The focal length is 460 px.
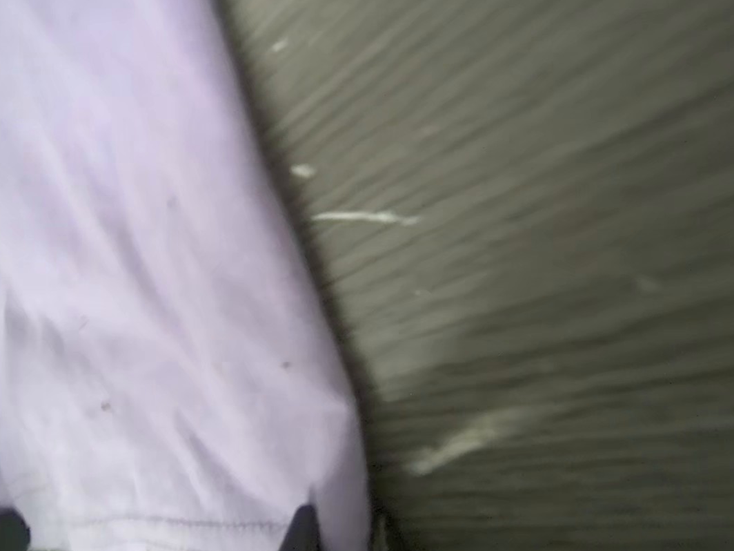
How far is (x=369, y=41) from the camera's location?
0.229 feet

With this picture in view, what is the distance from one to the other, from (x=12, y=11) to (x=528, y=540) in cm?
13.8

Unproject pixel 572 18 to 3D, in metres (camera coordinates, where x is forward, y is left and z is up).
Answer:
(0.056, -0.025, 0.029)

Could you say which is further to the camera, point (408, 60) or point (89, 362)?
point (89, 362)

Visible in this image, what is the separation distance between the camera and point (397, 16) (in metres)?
0.067

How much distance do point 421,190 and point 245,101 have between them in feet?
0.114

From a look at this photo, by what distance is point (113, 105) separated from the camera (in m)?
0.087

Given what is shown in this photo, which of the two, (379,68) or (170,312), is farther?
(170,312)

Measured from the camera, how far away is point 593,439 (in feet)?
0.222

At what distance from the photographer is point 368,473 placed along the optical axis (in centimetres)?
9.3

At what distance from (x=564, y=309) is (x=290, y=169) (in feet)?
0.161

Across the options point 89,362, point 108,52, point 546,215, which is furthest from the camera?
point 89,362

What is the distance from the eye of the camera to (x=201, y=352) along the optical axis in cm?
9.8

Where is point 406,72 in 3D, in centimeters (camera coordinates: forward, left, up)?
(6.8, -0.6, 2.8)

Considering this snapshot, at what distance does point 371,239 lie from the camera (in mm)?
78

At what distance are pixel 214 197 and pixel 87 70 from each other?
3.5cm

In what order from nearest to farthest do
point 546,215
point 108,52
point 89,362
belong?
point 546,215 → point 108,52 → point 89,362

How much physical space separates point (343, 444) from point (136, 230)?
0.058 m

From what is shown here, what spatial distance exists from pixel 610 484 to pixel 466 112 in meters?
0.054

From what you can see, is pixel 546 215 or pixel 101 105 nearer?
pixel 546 215

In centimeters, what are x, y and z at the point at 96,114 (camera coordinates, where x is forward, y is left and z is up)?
(8.9, 5.4, 3.0)

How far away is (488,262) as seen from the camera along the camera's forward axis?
0.069m

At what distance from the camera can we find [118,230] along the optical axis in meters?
0.095
